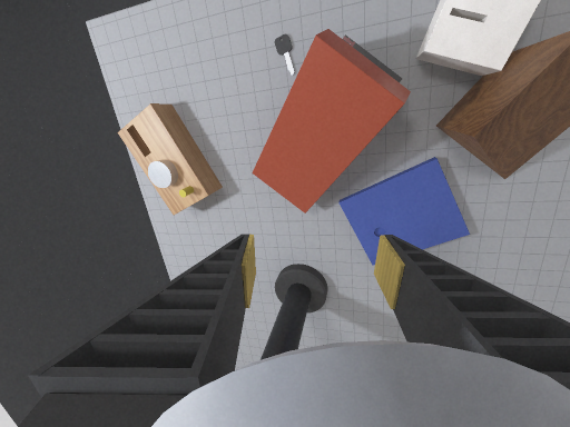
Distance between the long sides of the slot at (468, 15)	0.006m
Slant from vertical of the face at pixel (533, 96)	41°
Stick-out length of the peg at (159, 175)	0.015m
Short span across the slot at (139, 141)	0.015m
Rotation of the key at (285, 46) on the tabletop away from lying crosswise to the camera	70°
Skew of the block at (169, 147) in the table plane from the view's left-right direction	60°
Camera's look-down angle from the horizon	63°
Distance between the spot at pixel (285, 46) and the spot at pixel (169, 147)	0.207m
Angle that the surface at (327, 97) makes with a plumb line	66°
